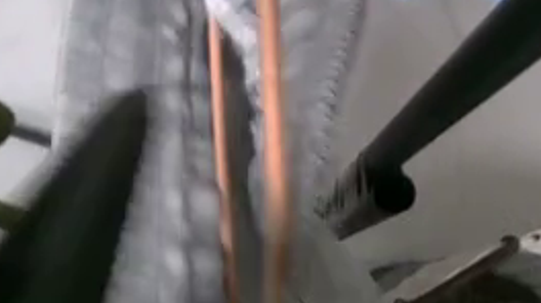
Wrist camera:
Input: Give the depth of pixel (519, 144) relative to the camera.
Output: The depth is 122.7 cm.
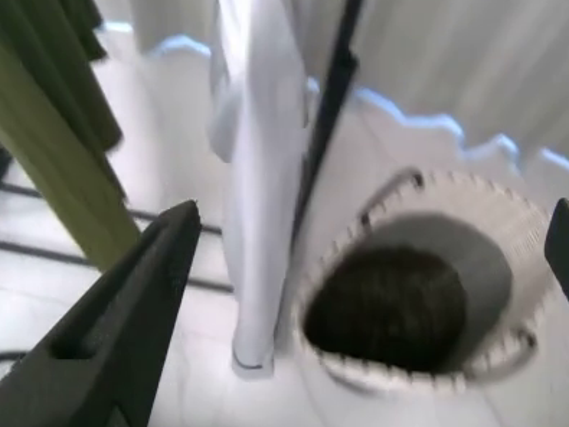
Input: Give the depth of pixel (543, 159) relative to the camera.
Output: The depth is 153.5 cm.
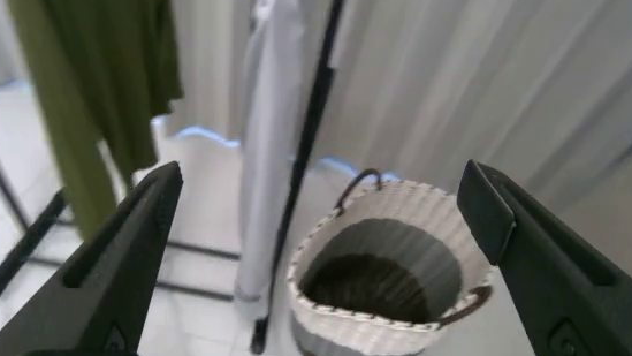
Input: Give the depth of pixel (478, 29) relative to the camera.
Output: The depth is 117.1 cm.
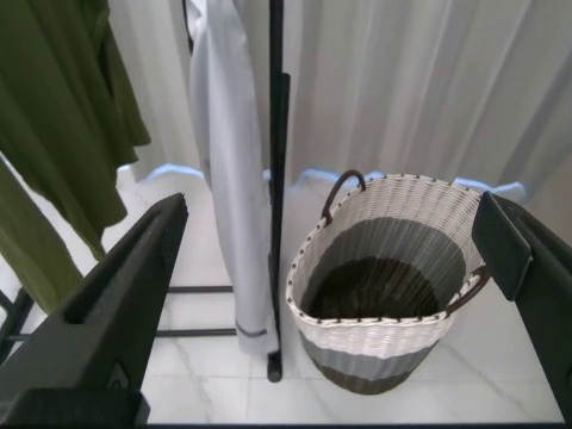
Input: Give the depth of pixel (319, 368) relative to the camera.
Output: The depth is 100.3 cm.
